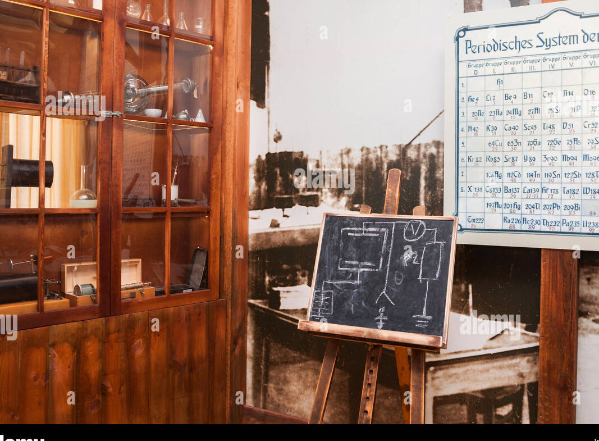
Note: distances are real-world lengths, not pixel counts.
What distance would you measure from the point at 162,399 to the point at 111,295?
1.98ft

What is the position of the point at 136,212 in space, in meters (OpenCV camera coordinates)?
(-0.81, -0.04, 2.57)

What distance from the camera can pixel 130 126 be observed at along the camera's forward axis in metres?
2.56

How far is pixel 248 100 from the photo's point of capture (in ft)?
9.78

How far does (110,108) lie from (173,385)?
142 centimetres

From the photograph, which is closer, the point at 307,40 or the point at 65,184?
the point at 65,184

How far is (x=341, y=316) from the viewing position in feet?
6.74

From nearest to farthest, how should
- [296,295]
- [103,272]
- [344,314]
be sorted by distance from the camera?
[344,314]
[103,272]
[296,295]

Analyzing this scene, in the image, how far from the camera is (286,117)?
2.91m

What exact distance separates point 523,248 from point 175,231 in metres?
1.75

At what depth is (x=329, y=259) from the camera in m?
2.20

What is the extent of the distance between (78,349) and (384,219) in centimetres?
148

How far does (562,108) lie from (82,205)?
215 centimetres

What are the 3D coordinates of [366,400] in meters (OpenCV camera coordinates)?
(0.26, 0.70, 1.97)

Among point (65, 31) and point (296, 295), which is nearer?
point (65, 31)

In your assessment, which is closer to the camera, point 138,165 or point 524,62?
point 524,62

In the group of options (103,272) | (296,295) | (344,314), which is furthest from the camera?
(296,295)

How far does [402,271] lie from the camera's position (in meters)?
2.05

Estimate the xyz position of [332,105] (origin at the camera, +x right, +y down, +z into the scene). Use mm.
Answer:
(180, -634, 2748)

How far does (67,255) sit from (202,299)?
0.75m

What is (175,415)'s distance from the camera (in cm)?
266

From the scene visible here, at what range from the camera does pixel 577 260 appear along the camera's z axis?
1962 mm

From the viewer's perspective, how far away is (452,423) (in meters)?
2.37
